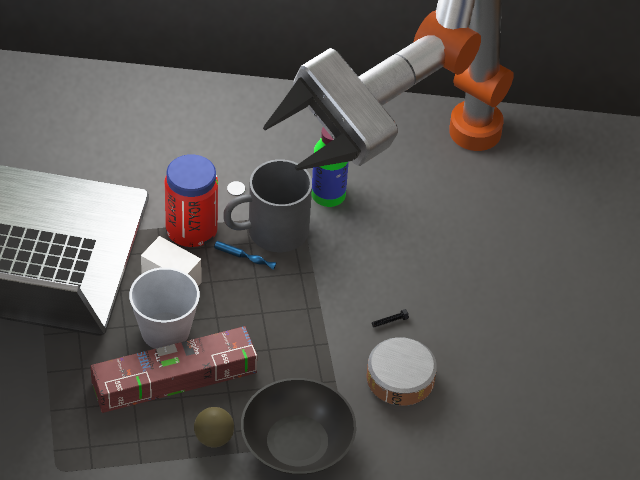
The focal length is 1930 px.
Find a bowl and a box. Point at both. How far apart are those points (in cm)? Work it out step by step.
Bowl: pixel (298, 426), depth ≈ 234.5 cm
Box: pixel (173, 369), depth ≈ 235.0 cm
Difference across the image ≈ 16.7 cm
Depth difference = 235.0 - 234.5 = 0.5 cm
Total distance = √(difference across the image² + depth difference²) = √(16.7² + 0.5²) = 16.7 cm
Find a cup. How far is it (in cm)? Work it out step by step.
Position in the image: (164, 305)
Edge pixels: (155, 268), (179, 341)
Size in the image = √((179 - 155)² + (341 - 268)²) = 77 px
True size ≈ 9.6 cm
Distance from the camera = focal length × true size / size in the image = 1930 × 9.6 / 77 = 240.6 cm
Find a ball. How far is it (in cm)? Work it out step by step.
Position in the image: (214, 427)
Edge pixels: (194, 427), (233, 427)
Size in the image = 233 - 194 = 39 px
True size ≈ 4.6 cm
Distance from the camera = focal length × true size / size in the image = 1930 × 4.6 / 39 = 227.6 cm
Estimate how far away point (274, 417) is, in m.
2.348
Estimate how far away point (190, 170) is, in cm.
245.6
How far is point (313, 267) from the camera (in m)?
2.511
